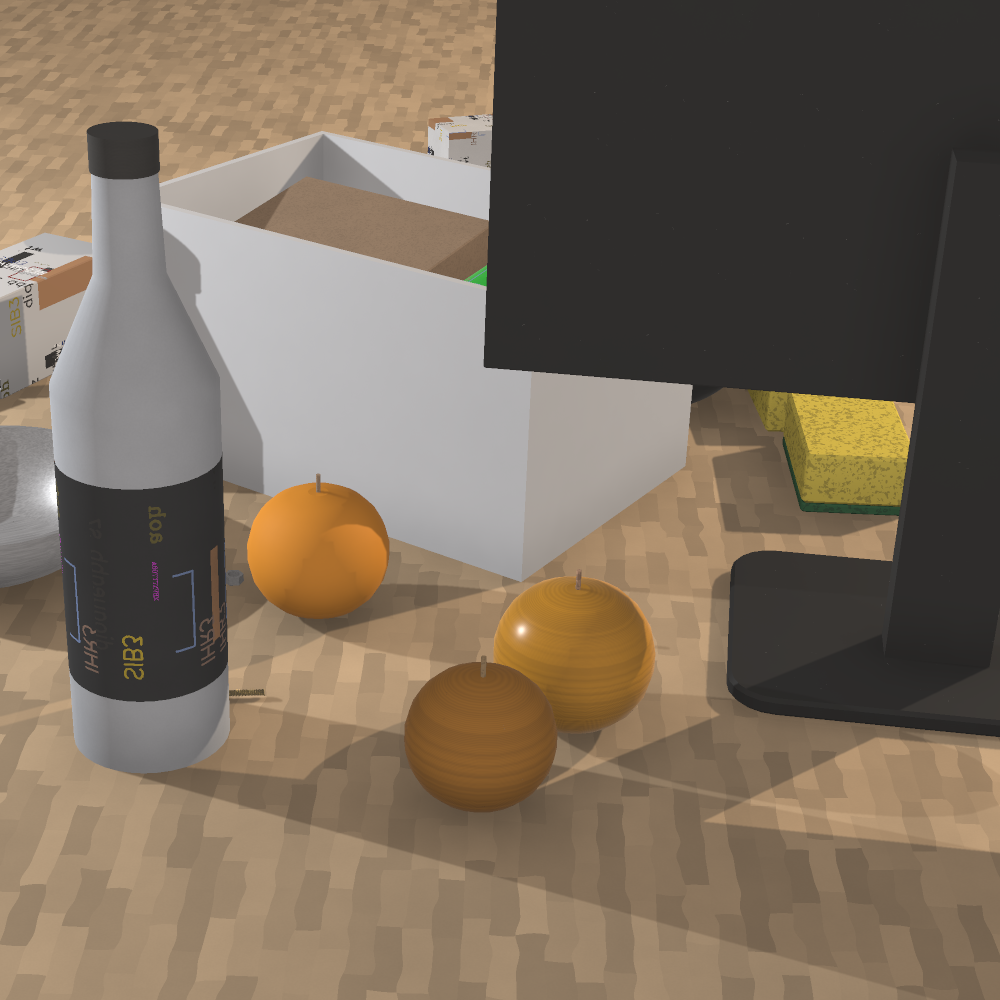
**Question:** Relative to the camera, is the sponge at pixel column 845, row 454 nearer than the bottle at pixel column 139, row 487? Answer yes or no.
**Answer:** No.

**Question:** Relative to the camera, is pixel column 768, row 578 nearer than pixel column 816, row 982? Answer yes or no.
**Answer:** No.

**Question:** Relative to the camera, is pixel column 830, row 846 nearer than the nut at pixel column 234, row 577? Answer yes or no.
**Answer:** Yes.

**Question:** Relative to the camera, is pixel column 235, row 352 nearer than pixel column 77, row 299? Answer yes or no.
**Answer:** Yes.

